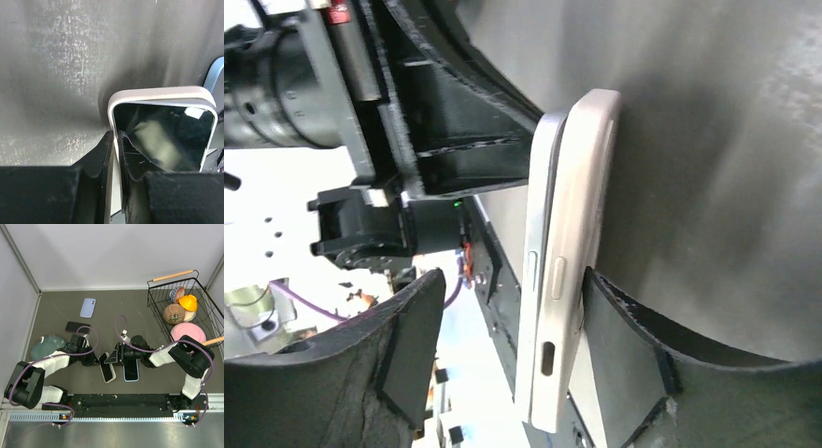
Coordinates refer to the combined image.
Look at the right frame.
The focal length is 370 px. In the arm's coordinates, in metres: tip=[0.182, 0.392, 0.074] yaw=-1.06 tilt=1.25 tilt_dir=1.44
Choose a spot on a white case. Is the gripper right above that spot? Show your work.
White case: at (584, 205)
Spot straight below the gripper: (633, 258)
Offset right in the picture ≈ 0.028 m, ignoring height (the point only appears left of the landing spot because of the viewpoint)
Offset up in the picture ≈ 0.034 m
Picture right, in the arm's axes = (cos(yaw), sin(yaw)) = (cos(-1.06), sin(-1.06)) = (0.489, -0.872)
Picture up, in the arm's axes = (-sin(yaw), cos(yaw)) = (0.872, 0.489)
Move = offset right × picture right + offset up × picture up = 0.028 × (0.489, -0.872) + 0.034 × (0.872, 0.489) = (0.043, -0.008) m
Target = tip + move = (0.182, 0.392) + (0.043, -0.008) = (0.225, 0.384) m
Length of the move = √(0.043² + (-0.008)²) = 0.044 m
Lined up (within 0.02 m)? 0.044 ≥ 0.02, so no
